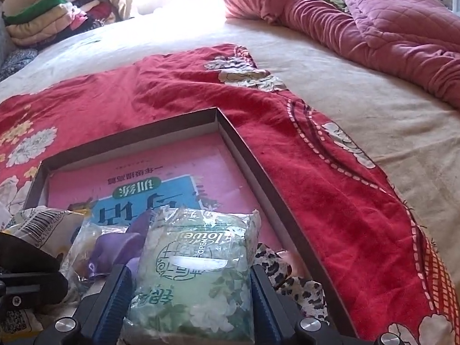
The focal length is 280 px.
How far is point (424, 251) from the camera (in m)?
0.155
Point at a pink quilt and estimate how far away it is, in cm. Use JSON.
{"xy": [397, 30], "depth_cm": 37.6}
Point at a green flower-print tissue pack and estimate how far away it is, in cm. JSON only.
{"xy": [190, 310], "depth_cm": 9.3}
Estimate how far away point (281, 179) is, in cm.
24.7
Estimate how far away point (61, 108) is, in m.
0.517
